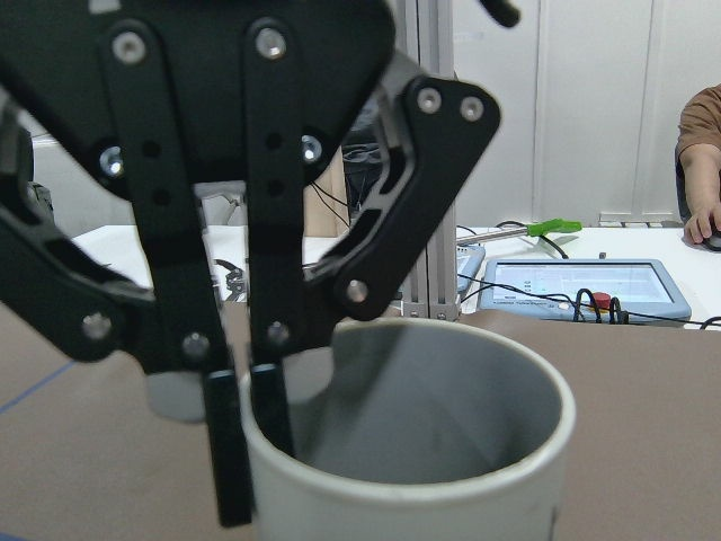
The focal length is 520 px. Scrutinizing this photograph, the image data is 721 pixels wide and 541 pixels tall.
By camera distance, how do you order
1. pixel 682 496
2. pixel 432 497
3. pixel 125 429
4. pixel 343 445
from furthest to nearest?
pixel 125 429 → pixel 682 496 → pixel 343 445 → pixel 432 497

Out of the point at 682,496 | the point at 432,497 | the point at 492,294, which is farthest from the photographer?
the point at 492,294

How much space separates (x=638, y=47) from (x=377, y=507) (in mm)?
2462

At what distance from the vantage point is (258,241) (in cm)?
11.9

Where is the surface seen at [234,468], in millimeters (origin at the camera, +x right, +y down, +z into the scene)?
(-32, 50, 130)

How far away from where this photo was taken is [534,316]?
77.6 cm

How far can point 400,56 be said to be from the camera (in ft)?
0.40

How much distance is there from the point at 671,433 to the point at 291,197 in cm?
42.8

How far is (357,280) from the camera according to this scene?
0.13 meters

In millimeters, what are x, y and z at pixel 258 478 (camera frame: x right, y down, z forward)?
(-23, 47, 117)

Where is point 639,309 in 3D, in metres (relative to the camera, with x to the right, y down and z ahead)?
(0.407, 0.060, 0.764)

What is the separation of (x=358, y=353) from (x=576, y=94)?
236.4 centimetres

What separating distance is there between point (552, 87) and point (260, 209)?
2.39 metres

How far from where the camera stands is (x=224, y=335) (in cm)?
12.3

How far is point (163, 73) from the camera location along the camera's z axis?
0.346 ft

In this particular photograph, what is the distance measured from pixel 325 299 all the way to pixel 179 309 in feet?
0.11

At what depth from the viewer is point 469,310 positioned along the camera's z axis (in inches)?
33.84

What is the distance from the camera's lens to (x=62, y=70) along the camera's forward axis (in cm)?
10.3

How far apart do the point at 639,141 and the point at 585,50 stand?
44.9 cm

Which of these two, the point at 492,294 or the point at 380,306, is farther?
the point at 492,294

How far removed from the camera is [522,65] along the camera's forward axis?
221.6 centimetres

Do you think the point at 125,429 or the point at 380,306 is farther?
the point at 125,429

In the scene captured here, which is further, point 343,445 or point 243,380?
point 343,445
